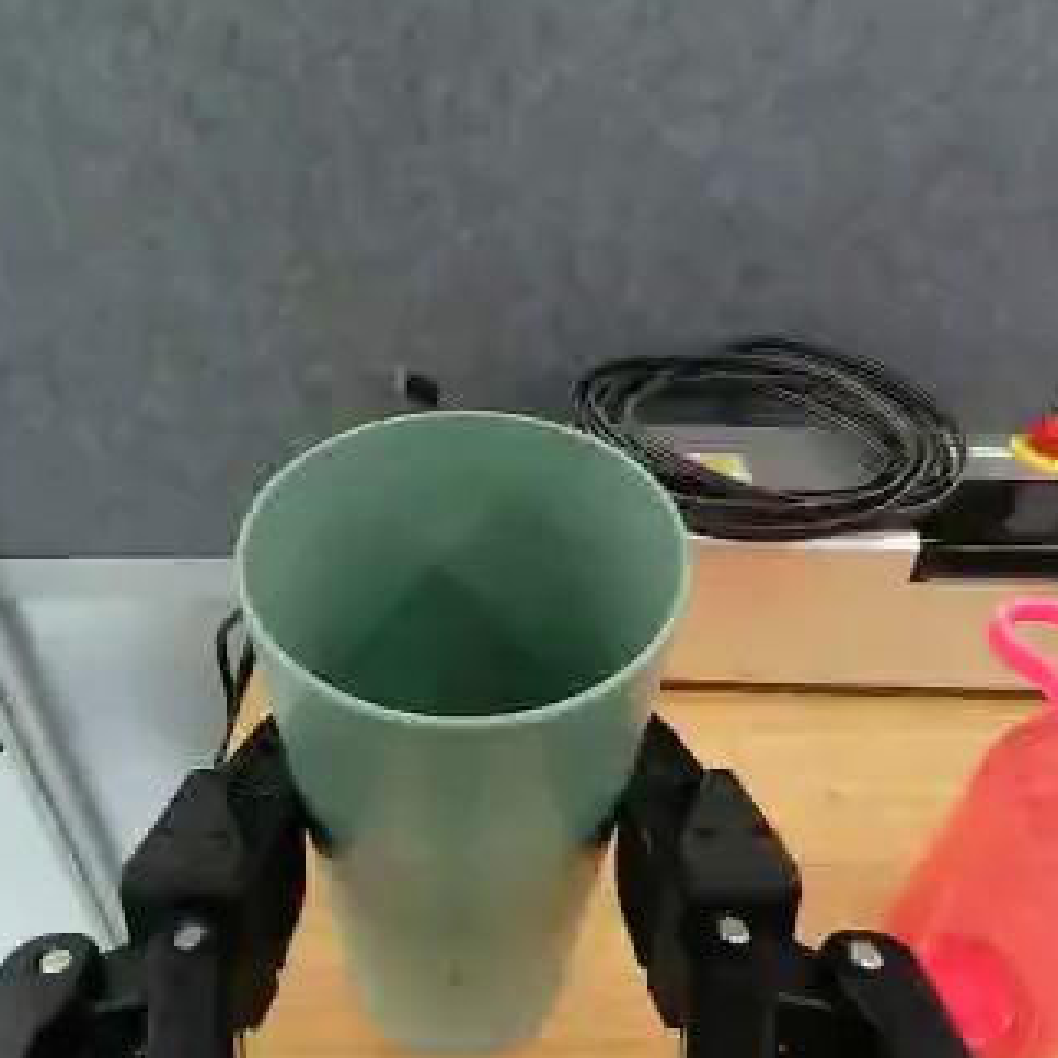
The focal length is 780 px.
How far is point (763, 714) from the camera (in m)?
0.423
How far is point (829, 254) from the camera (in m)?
0.495
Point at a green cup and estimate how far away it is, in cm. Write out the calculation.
Position in the image: (461, 579)
Edge pixels: (416, 414), (571, 937)
Apparent size = √((571 − 416)² + (937 − 414)²) = 545 px
True size ≈ 11.9 cm
Depth = focal length × true size ÷ apparent size = 780 × 11.9 ÷ 545 = 17.0 cm
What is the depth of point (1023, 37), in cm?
42.6
